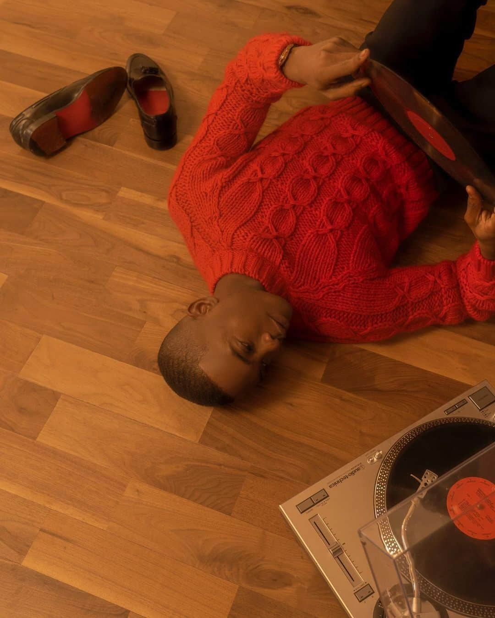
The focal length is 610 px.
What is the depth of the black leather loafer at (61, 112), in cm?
133.5
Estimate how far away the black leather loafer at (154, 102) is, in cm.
135.9
